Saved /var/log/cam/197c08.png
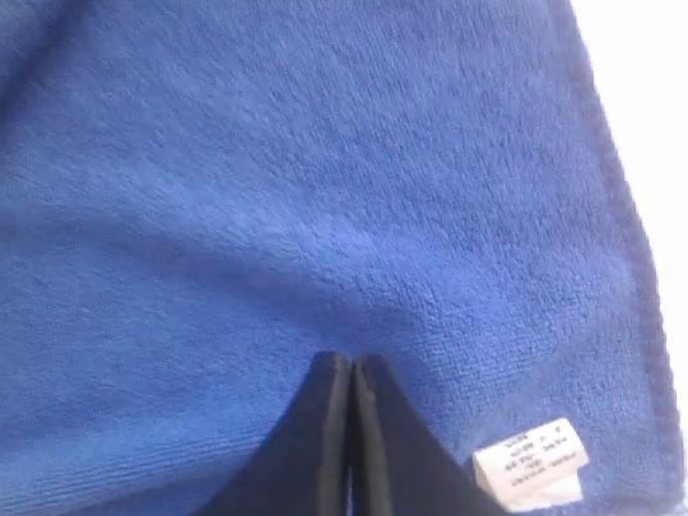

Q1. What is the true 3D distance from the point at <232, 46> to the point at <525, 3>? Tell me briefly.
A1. Best guess: 0.077 meters.

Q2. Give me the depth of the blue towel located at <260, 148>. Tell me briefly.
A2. About 0.159 meters.

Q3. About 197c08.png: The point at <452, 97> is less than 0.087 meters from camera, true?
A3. No

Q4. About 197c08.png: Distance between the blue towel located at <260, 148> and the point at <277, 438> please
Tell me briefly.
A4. Somewhere around 0.090 meters.

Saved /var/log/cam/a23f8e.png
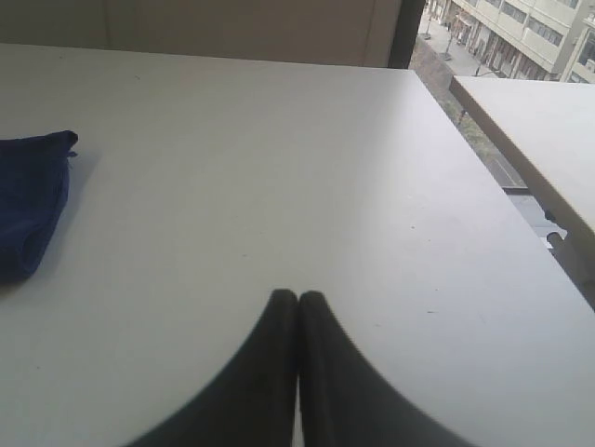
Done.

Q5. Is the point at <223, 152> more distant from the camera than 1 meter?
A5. No

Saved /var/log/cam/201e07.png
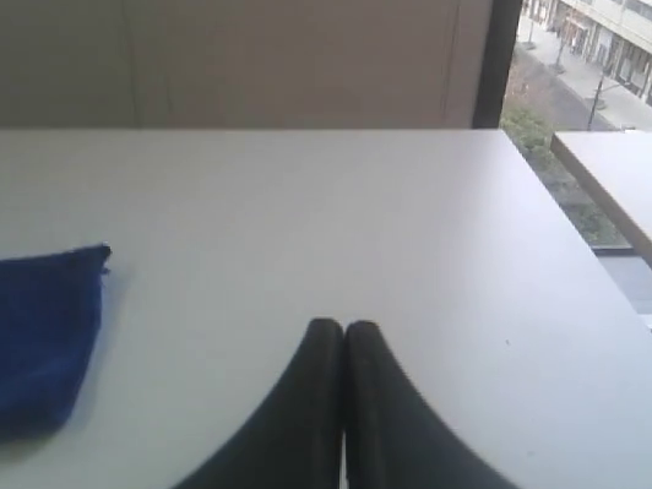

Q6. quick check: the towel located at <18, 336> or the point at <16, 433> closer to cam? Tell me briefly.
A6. The point at <16, 433>, by the look of it.

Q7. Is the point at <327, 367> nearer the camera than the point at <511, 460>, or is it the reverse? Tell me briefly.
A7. The point at <327, 367>.

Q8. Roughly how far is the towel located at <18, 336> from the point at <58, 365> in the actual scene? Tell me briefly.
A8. Roughly 0.049 meters in a straight line.

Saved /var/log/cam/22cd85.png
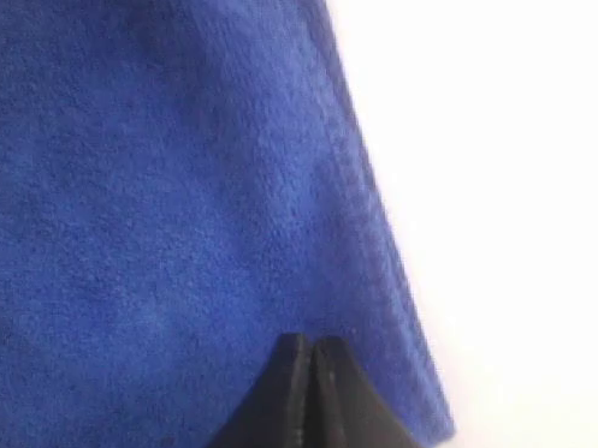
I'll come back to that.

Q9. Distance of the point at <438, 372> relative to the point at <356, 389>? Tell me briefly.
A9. Around 0.053 meters, point to point.

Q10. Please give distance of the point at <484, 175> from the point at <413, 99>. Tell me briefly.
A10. I'd say 0.025 meters.

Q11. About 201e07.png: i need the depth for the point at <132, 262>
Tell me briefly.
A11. Roughly 0.507 meters.

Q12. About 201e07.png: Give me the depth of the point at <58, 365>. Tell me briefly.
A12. Its depth is about 0.401 meters.

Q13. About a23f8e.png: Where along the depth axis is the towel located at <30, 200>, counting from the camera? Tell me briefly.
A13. Roughly 0.363 meters.

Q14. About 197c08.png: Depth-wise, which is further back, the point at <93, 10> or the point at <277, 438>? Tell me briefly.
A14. The point at <93, 10>, it's more distant.

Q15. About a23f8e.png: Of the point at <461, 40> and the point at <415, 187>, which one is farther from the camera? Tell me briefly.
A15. The point at <461, 40>, it's more distant.

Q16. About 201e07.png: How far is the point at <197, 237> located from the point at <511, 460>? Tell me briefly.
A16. That's roughly 0.316 meters.

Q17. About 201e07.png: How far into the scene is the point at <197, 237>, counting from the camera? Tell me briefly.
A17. Its depth is about 0.540 meters.

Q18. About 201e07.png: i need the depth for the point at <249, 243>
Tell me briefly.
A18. The depth is 0.534 meters.

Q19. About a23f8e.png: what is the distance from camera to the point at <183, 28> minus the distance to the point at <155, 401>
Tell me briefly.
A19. 0.614 meters farther.

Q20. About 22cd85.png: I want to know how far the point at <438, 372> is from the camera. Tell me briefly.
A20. It's about 0.140 meters away.

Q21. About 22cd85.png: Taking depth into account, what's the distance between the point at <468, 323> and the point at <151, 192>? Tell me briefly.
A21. Best guess: 0.080 meters.

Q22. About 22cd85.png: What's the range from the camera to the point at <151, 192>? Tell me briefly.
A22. Roughly 0.134 meters from the viewpoint.

